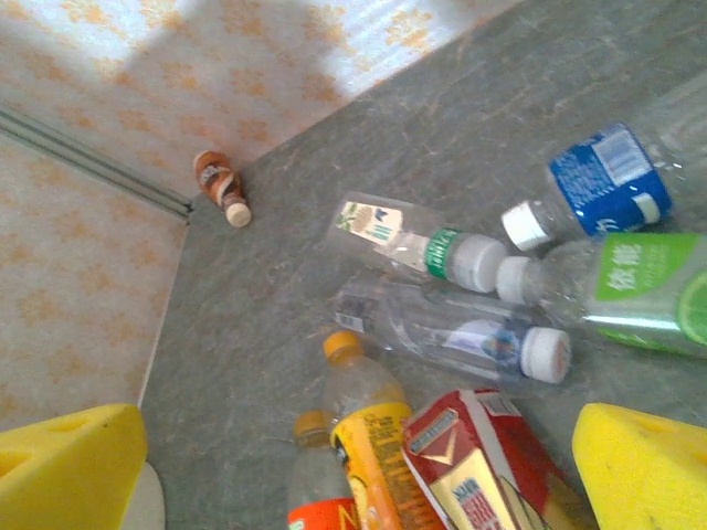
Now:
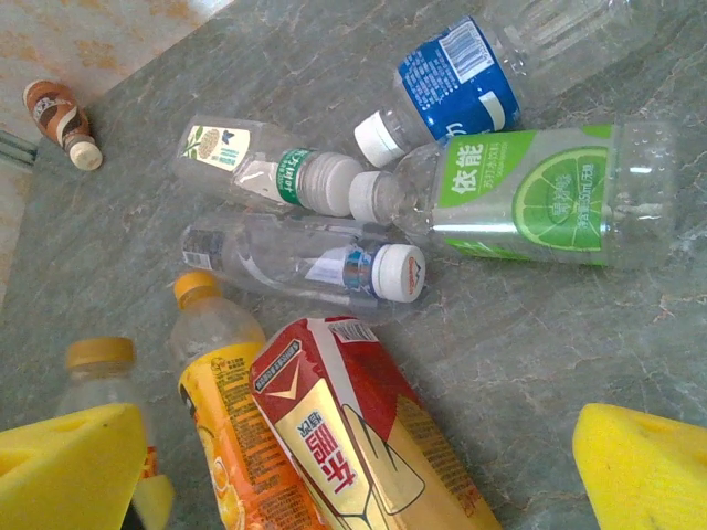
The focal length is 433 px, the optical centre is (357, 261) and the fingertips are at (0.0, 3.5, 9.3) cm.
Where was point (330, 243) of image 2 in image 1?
[479, 320]
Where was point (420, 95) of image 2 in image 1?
[573, 194]
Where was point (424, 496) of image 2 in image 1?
out of view
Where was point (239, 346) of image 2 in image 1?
[387, 405]
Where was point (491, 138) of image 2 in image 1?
[649, 239]
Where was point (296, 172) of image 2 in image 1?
[446, 251]
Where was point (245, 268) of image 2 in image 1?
[395, 334]
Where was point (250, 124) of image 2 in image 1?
[401, 204]
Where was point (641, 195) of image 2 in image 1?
out of view
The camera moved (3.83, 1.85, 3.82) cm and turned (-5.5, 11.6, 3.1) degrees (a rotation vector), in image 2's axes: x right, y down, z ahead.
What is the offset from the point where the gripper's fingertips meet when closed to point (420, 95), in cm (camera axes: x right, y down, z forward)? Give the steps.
Match in image 1: (573, 194)
Lens distortion: small
Corrected for the turn = (573, 194) rotated by (5.5, -11.6, -3.1) degrees = (471, 148)
Parallax in y = 148 − 95 = 53 px
Pixels from centre = 148 − 261 = -113 px
Depth = (focal length × move down − pixels from centre × move ahead) / parallax = (433 × 1.85 − (-113) × 3.82) / 53 = (801.05 − (-431.66)) / 53 = 1232.71 / 53 = 23.3 cm
Right of the camera = (x − centre x) × depth / focal length = (420 − 357) × 23.3 / 433 = 3.4 cm
Down from the camera = (y − centre y) × depth / focal length = (95 − 261) × 23.3 / 433 = -8.9 cm
From the fingertips = (right, down, depth) − fingertips = (3.4, -8.9, 23.3) − (0.0, 3.5, 9.3) = (3.4, -12.4, 14.0) cm
Between the fingers? no
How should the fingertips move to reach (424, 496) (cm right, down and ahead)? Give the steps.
Match in image 1: out of view, so can't triangulate
Estimated depth ≈ 18.0 cm
Right of the camera = (x − centre x) × depth / focal length = (424 − 357) × 18.0 / 433 = 2.8 cm
Down from the camera = (y − centre y) × depth / focal length = (496 − 261) × 18.0 / 433 = 9.8 cm
From the fingertips = (right, down, depth) − fingertips = (2.8, 9.8, 18.0) − (0.0, 3.5, 9.3) = (2.8, 6.3, 8.7) cm
Between the fingers? no
